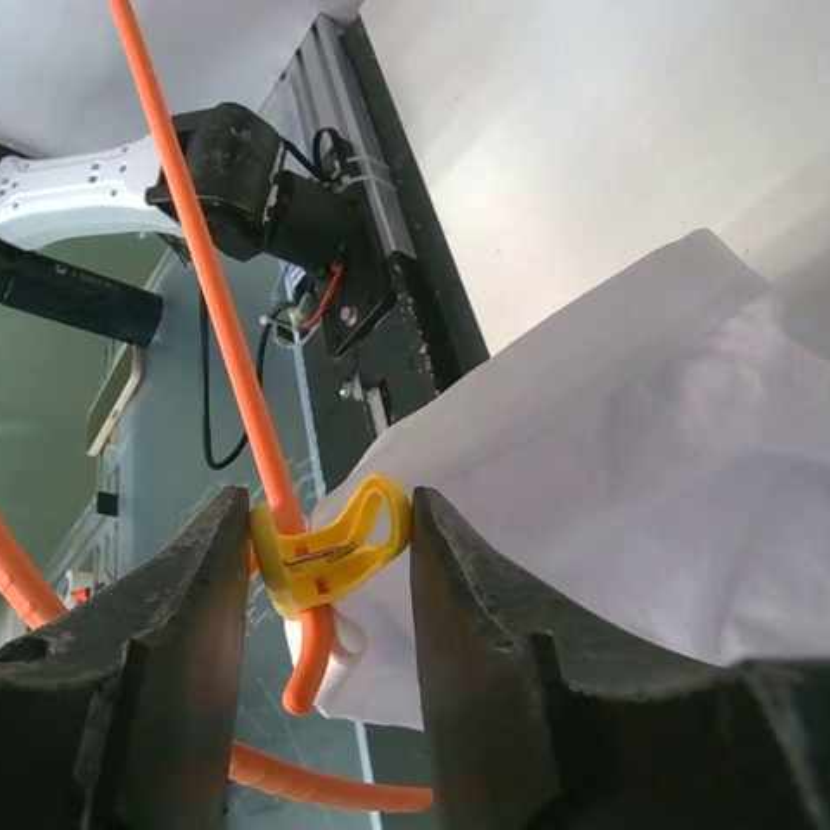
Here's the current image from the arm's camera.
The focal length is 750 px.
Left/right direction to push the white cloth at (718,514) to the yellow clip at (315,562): left.
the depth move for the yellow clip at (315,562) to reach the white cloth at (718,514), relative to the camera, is farther
